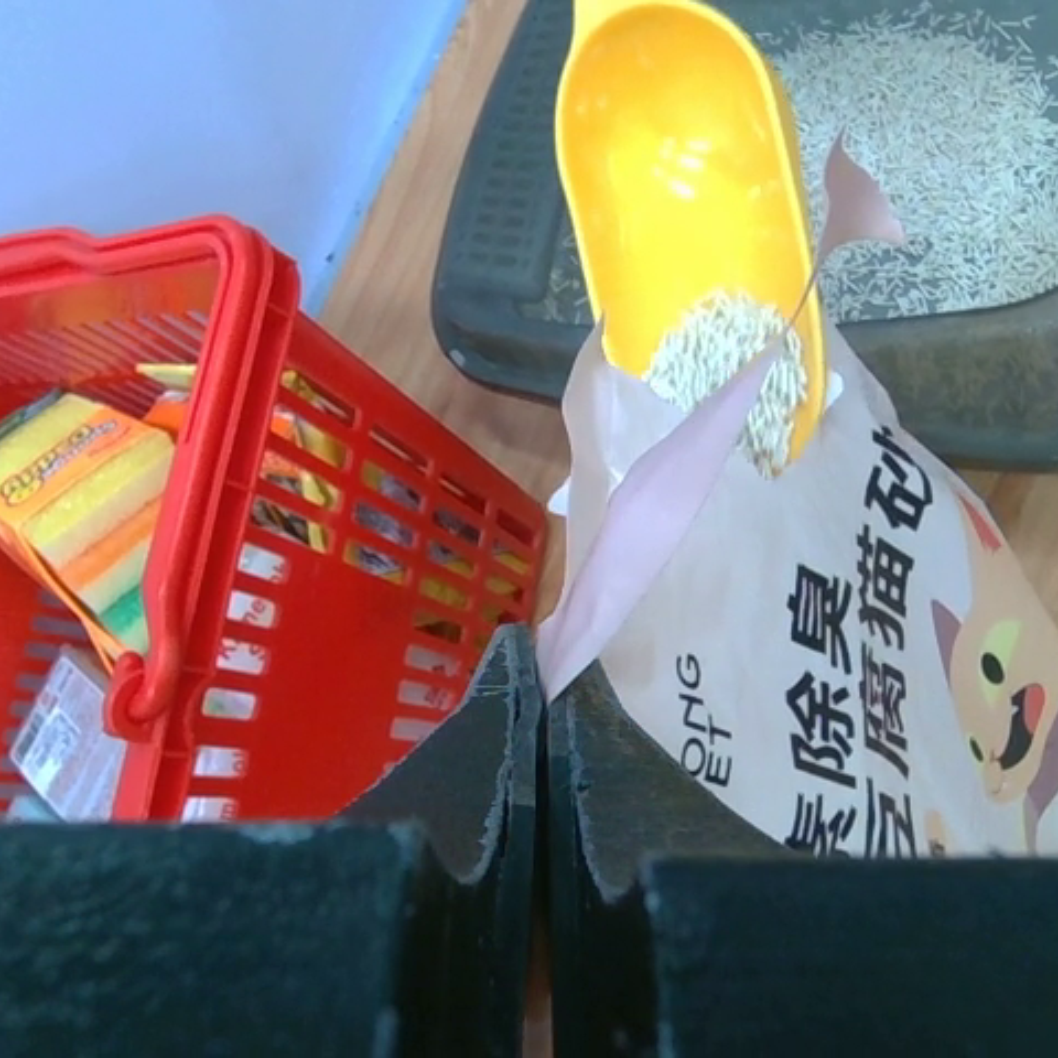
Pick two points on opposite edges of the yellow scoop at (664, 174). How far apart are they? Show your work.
True span ≈ 5.8 cm
Endpoints: (567, 197), (799, 144)
Apparent span = √((799 − 567)² + (197 − 144)²) = 238 px
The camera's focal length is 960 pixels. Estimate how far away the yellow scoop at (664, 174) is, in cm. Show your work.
Depth = focal length × true span / apparent span = 960 × 5.8 / 238 = 23.4 cm
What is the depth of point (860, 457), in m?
0.221
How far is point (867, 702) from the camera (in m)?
0.206
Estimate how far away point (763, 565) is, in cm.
18.9
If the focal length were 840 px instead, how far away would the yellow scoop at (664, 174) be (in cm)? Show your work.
Depth = focal length × true span / apparent span = 840 × 5.8 / 238 = 20.5 cm
